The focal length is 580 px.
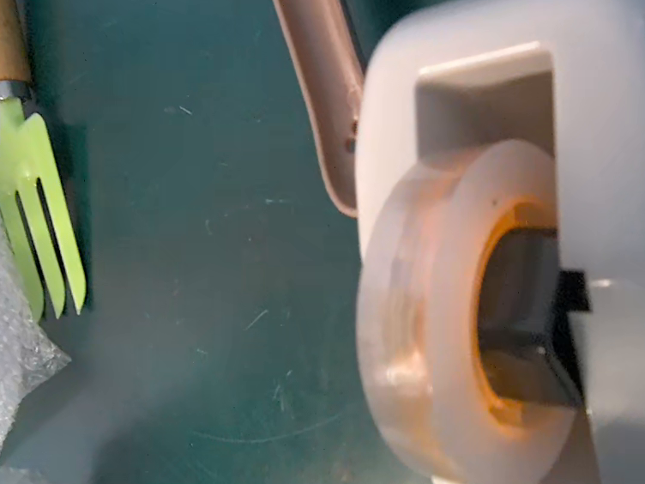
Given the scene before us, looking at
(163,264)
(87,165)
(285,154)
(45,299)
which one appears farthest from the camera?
(45,299)

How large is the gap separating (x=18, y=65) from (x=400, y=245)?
0.283 metres

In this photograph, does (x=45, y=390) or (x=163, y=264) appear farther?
(x=45, y=390)

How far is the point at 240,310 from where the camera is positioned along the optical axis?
20.2 centimetres

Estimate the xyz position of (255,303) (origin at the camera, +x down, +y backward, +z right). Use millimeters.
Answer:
(19, -197, -21)

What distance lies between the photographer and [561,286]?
7.8cm

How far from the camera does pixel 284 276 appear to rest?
186mm

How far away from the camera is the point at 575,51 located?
0.246 ft

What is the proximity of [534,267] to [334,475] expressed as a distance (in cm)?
11.5

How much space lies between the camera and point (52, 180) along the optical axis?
28.7 cm

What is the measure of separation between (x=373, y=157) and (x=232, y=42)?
0.118 m

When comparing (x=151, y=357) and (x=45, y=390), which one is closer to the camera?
(x=151, y=357)

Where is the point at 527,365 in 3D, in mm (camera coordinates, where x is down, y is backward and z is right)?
(16, -78, 29)

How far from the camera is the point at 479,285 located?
0.080 m

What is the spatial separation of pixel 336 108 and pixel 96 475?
222mm

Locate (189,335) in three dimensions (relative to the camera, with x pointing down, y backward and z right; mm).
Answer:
(33, -224, -49)

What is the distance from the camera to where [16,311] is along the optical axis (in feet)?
1.003

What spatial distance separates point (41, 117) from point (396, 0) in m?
0.203

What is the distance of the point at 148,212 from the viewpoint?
0.790ft

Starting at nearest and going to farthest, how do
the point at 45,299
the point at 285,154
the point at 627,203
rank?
the point at 627,203 → the point at 285,154 → the point at 45,299

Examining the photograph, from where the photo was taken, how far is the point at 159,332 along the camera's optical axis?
0.239 metres

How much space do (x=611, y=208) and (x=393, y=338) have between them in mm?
33

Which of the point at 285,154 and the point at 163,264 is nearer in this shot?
the point at 285,154
